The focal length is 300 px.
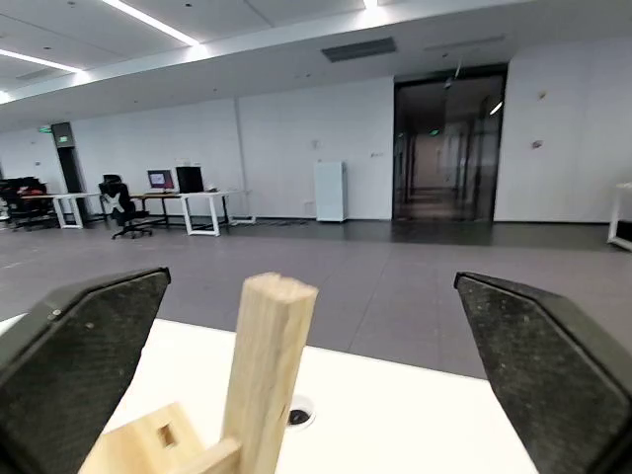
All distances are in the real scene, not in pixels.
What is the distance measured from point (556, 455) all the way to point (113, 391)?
0.10m

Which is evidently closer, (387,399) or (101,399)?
(101,399)

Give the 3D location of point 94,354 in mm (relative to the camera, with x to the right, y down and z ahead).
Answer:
(-48, 21, 65)

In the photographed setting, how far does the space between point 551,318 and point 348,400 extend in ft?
1.18

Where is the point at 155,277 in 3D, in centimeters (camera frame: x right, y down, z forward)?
(-4.7, 0.7, 8.9)

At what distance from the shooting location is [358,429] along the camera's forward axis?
1.110ft

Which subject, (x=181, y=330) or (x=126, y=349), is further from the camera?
(x=181, y=330)

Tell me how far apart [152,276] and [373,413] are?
13.71 inches

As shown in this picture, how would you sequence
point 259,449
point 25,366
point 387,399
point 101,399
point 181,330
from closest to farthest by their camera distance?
point 25,366
point 101,399
point 259,449
point 387,399
point 181,330

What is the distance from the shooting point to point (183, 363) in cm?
46.2

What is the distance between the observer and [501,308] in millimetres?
76

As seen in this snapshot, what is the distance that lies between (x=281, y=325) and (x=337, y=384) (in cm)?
28.5

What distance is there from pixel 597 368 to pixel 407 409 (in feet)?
1.18

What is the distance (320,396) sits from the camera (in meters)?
0.39

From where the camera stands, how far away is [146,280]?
85mm

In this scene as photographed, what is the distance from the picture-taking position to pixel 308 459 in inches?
12.03

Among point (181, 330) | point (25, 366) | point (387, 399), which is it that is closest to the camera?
point (25, 366)

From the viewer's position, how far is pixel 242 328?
0.19 m

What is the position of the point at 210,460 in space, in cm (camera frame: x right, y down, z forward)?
(-6.6, 13.2, 19.2)

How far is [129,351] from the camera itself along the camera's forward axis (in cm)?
7.9

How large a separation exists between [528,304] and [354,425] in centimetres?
33.3

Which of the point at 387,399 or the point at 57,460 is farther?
the point at 387,399

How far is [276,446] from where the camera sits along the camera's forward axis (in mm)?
191
